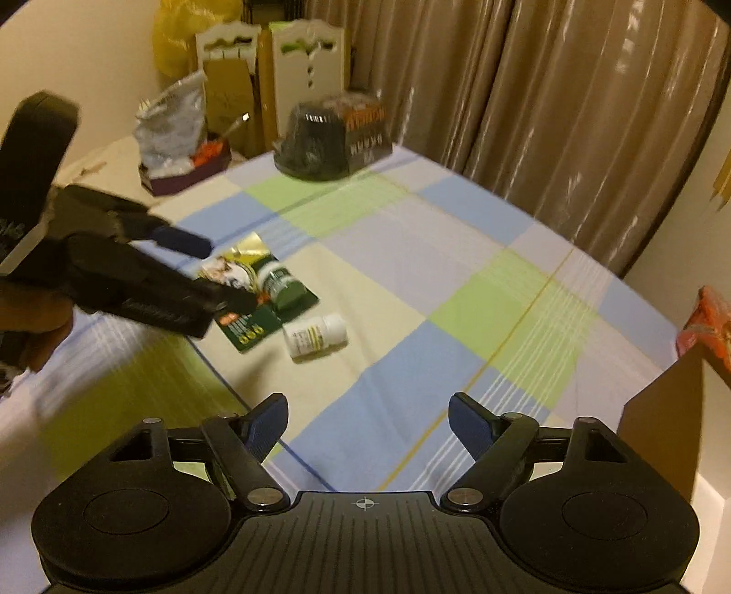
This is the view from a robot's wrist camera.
[INFO] the surface at (216,182) distance to camera: 0.406 m.
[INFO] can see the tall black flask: N.
[INFO] depth to the surface at (609,135): 0.834 m.
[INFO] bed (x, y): Not found.
[INFO] bag pixel: (174,124)
[INFO] the white bottle camera depth: 0.253 m.
